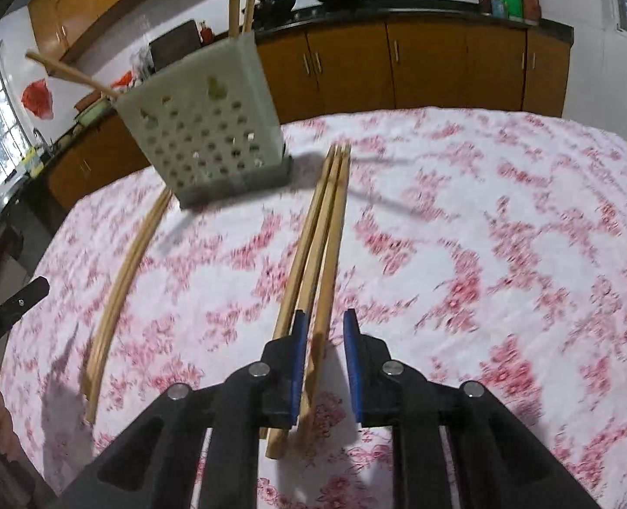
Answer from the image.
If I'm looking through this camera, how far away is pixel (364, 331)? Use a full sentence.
In camera coordinates, pixel (364, 331) has a depth of 14.3 centimetres.
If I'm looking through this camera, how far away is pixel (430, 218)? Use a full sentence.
In camera coordinates, pixel (430, 218) has a depth of 18.4 centimetres.
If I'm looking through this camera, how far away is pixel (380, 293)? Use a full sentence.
In camera coordinates, pixel (380, 293) has a depth of 15.6 centimetres.
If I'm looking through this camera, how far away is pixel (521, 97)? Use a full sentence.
In camera coordinates, pixel (521, 97) has a depth of 97.3 centimetres.
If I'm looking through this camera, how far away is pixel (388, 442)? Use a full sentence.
In camera coordinates, pixel (388, 442) has a depth of 10.2 centimetres.
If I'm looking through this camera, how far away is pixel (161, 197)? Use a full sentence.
In camera coordinates, pixel (161, 197) has a depth of 29.5 centimetres.
